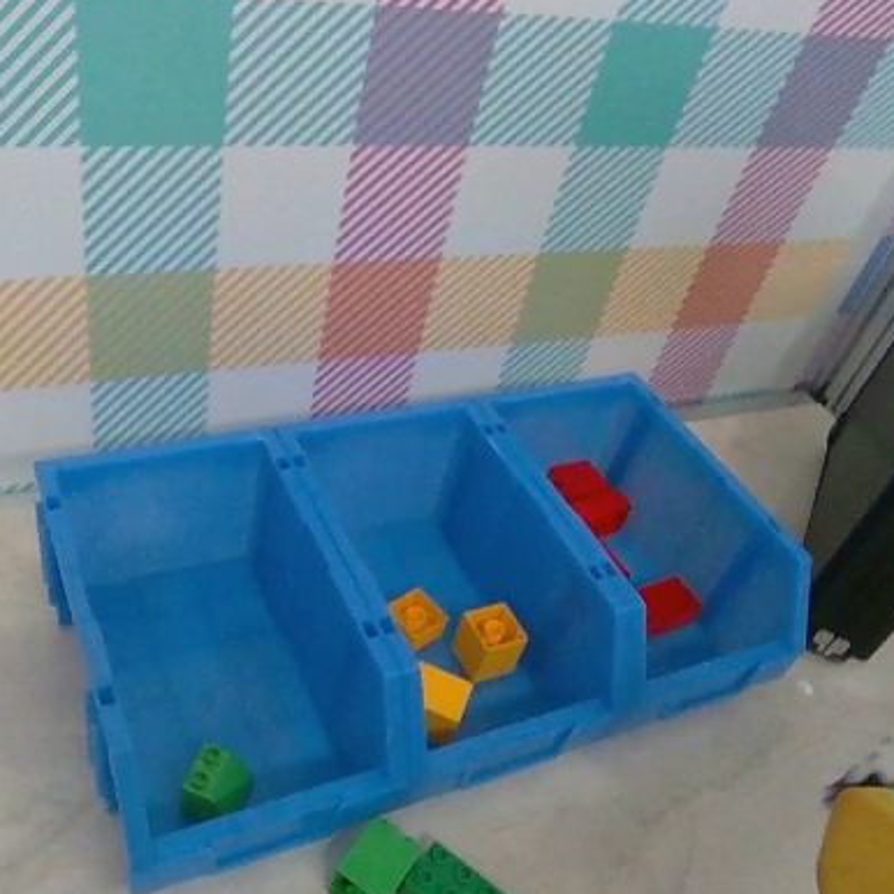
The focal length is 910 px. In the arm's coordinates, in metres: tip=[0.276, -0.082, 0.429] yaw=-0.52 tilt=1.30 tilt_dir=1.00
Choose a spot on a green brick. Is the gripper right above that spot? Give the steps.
Green brick: at (376, 867)
Going straight down, the gripper lands: below the image
Gap right in the image ≈ 0.073 m
Gap up in the image ≈ 0.186 m
Image right, in the arm's axes = (cos(yaw), sin(yaw)) = (cos(-0.52), sin(-0.52)) = (0.868, -0.497)
Image up, in the arm's axes = (-sin(yaw), cos(yaw)) = (0.497, 0.868)
Move = gap right × image right + gap up × image up = 0.073 × (0.868, -0.497) + 0.186 × (0.497, 0.868) = (0.156, 0.125) m
New position = tip + move = (0.276, -0.082) + (0.156, 0.125) = (0.432, 0.043) m
Distance to move = √(0.156² + 0.125²) = 0.200 m
Lined up (within 0.02 m)? 0.200 ≥ 0.02, so no
